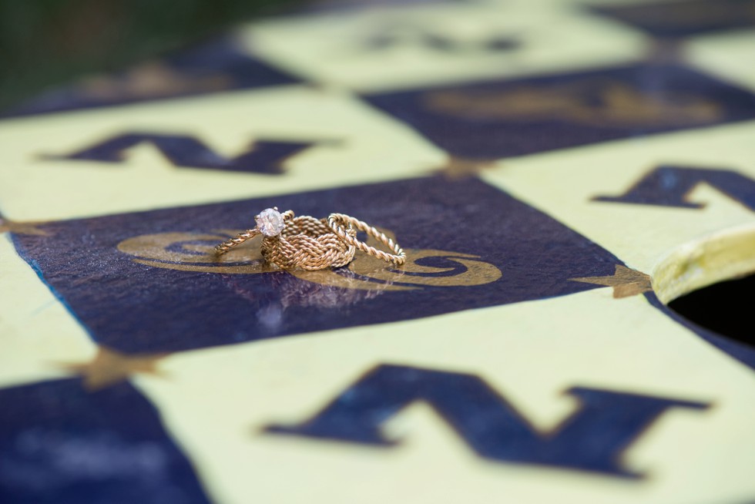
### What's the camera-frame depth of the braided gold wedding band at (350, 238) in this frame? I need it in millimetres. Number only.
349

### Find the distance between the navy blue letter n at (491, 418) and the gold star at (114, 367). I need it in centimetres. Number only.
7.4

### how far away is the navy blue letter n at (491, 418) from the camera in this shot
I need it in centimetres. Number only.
29.2

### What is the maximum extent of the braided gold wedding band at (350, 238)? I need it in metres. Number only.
0.020

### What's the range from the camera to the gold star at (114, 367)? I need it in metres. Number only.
0.305

